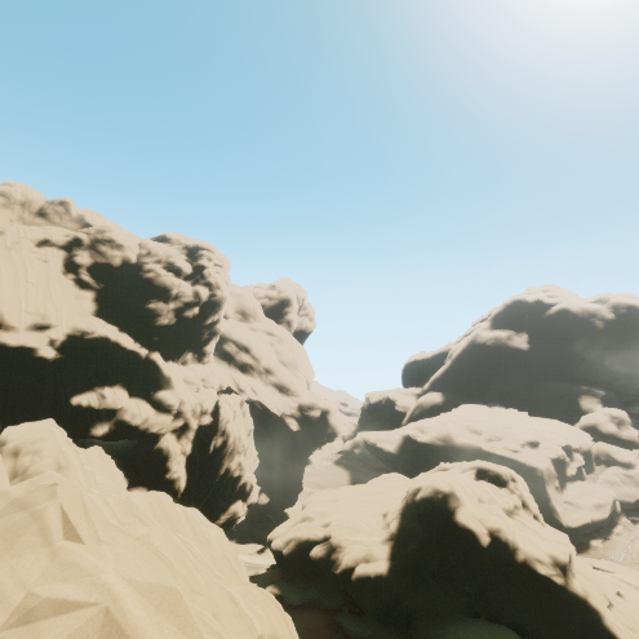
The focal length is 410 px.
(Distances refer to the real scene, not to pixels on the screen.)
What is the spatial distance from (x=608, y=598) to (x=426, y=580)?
1522cm

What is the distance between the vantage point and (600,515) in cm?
5857

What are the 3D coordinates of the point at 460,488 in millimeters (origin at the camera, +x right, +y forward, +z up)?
(10918, 33849, -13278)

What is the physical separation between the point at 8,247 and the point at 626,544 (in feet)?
264

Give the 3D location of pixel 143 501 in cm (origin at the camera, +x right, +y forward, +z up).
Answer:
(-774, 1786, -795)

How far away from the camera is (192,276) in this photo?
51269 mm

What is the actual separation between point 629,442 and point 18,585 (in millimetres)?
94336

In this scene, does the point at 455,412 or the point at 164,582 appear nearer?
the point at 164,582

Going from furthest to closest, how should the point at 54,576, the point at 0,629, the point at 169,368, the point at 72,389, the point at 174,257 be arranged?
the point at 174,257, the point at 169,368, the point at 72,389, the point at 54,576, the point at 0,629

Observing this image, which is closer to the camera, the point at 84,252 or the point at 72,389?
the point at 72,389

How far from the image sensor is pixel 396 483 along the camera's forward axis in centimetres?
4754

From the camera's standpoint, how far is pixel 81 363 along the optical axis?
3859 centimetres

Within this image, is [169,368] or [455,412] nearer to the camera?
[169,368]

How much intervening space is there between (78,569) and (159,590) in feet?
2.70

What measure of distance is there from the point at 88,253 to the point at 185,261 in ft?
37.0

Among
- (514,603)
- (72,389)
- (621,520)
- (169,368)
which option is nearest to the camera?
(514,603)

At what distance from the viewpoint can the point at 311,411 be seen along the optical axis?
69.7 m

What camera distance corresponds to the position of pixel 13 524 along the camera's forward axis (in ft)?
14.1

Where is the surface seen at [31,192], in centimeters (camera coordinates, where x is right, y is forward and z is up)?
(-3451, 4665, 1512)

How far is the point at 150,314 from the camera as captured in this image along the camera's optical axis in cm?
4506

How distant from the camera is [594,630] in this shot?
30435 millimetres

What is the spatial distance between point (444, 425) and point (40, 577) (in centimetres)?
7760

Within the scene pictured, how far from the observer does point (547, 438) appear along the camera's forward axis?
70.0 meters
